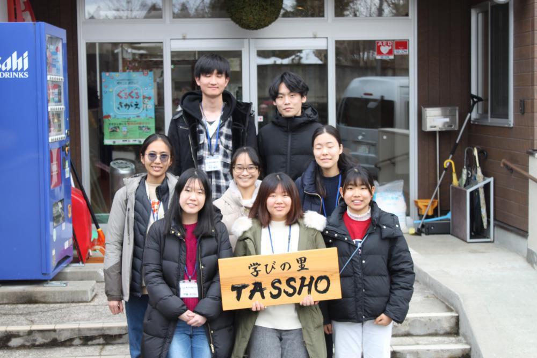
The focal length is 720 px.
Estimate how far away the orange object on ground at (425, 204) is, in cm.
853.1
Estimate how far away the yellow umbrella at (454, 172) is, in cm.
828.9
